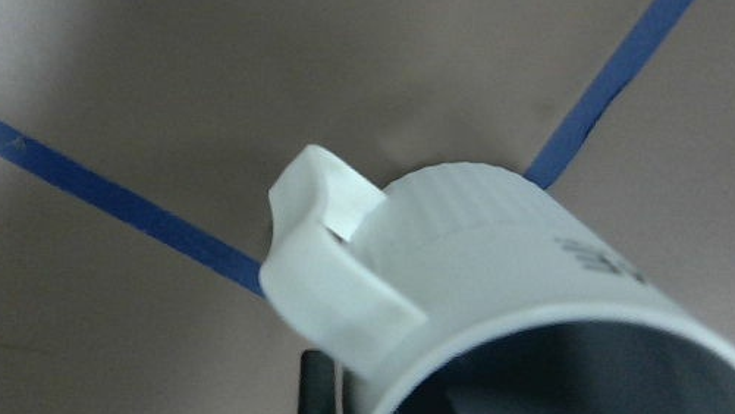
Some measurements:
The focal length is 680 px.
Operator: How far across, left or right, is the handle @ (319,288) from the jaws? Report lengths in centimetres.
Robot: 1.1 left
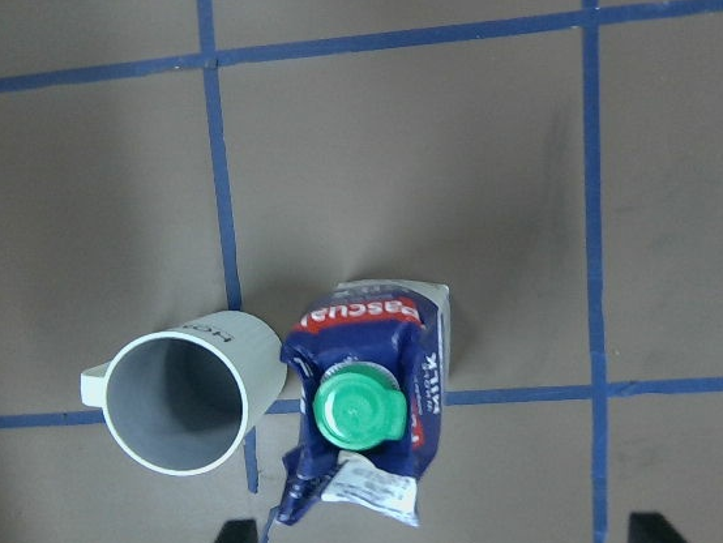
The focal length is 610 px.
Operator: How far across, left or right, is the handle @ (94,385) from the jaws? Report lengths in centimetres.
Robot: 18.5 left
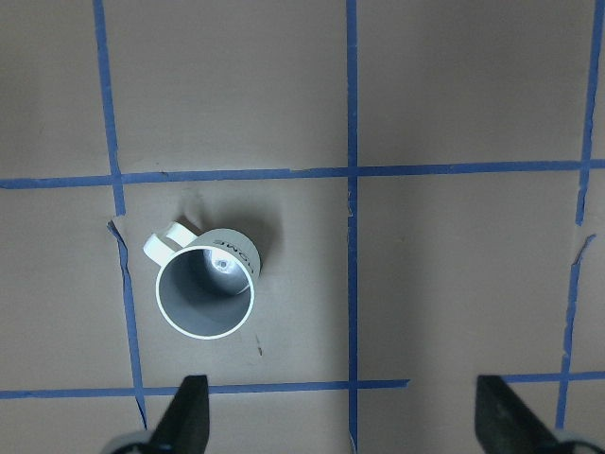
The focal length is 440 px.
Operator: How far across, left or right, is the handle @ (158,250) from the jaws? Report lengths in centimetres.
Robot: 14.1 left
